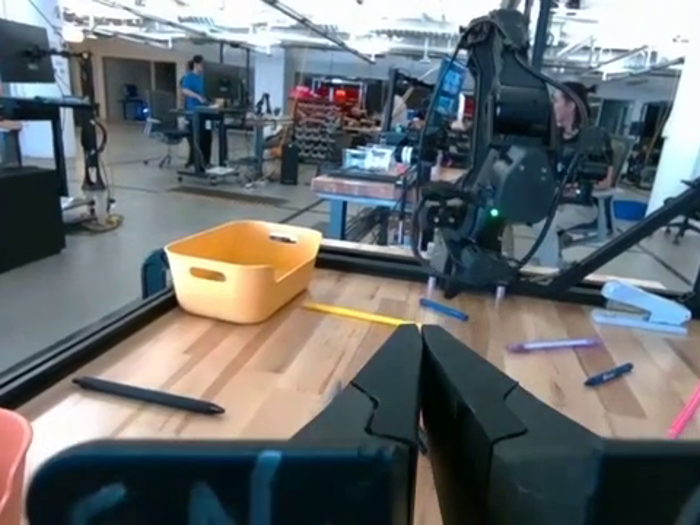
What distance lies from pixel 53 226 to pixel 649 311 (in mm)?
3503

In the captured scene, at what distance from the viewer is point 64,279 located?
2.868 metres

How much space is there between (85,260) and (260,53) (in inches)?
109.27

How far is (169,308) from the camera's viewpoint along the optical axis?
602 millimetres

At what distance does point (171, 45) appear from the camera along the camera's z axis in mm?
4841

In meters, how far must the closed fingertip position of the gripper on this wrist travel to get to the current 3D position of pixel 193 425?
0.341

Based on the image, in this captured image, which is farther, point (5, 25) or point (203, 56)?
point (203, 56)

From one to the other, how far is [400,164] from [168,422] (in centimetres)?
175.8

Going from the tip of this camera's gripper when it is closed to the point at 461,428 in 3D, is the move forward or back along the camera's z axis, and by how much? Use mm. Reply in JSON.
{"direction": "back", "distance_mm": 38}

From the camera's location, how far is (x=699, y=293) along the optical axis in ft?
2.181

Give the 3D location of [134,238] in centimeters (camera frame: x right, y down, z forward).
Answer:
(-161.5, -18.1, 368.0)

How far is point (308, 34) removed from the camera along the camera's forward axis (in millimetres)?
4668

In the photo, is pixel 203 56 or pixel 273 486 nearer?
pixel 273 486

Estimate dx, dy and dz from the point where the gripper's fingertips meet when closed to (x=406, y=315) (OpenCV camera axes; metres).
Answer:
(0.059, 0.052, 0.525)

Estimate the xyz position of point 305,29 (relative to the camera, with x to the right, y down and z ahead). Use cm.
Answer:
(-42.5, -227.0, 464.9)

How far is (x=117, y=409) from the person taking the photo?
1.342ft

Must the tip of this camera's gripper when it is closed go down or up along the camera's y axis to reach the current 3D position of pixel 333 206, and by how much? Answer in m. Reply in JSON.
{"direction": "up", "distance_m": 0.237}

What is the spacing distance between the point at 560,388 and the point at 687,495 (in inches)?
19.43

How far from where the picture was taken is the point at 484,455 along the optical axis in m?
0.061

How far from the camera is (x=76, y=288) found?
2760 mm

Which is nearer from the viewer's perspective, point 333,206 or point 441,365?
point 441,365

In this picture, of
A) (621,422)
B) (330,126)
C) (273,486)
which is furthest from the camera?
(330,126)

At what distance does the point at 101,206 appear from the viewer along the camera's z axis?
12.924 feet

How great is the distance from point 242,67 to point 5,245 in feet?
9.495

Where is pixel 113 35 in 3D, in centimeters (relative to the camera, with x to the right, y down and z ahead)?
(-232.8, -223.9, 481.9)

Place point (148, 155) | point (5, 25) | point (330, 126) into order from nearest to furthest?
1. point (5, 25)
2. point (330, 126)
3. point (148, 155)

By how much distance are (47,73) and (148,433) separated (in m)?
4.293
